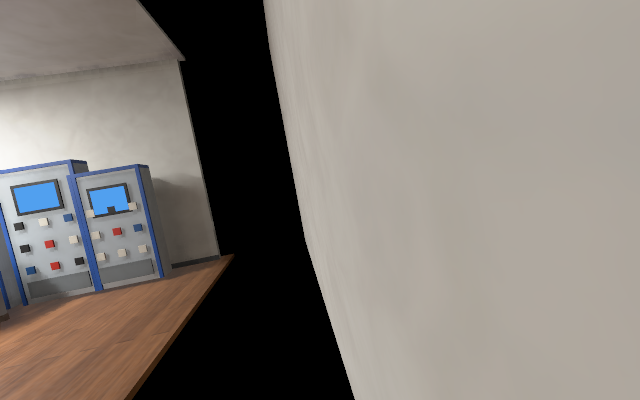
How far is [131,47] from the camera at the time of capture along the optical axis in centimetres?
382.4

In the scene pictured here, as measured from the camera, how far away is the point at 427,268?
276 millimetres

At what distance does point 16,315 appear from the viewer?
350.7 centimetres

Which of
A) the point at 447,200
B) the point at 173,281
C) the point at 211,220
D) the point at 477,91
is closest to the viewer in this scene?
the point at 477,91

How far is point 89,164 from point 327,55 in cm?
517.9

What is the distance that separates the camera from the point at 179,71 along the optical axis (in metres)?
4.347

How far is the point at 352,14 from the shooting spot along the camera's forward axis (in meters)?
0.353

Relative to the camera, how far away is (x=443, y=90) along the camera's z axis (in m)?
0.197

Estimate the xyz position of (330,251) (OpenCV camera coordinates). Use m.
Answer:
(0.043, 0.210, 1.133)

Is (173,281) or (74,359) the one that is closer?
(74,359)

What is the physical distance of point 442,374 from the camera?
0.944ft

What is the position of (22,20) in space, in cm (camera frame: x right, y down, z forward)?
(-319.1, -192.6, 297.6)

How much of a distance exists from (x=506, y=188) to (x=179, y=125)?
16.328 ft

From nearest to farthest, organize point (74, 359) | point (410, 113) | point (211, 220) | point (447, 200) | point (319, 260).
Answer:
point (447, 200) → point (410, 113) → point (319, 260) → point (74, 359) → point (211, 220)

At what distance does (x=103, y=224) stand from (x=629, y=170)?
4.765 meters

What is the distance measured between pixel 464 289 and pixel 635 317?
11.5 centimetres

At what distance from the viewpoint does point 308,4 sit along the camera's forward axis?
2.049ft

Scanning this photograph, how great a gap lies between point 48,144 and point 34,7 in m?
2.133

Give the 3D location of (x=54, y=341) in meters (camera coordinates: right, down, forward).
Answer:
(-2.410, 1.284, 2.518)

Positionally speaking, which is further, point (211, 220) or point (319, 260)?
point (211, 220)

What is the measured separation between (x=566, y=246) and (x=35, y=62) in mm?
5718

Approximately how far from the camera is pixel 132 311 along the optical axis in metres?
2.918

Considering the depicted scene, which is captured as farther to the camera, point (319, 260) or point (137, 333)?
point (137, 333)
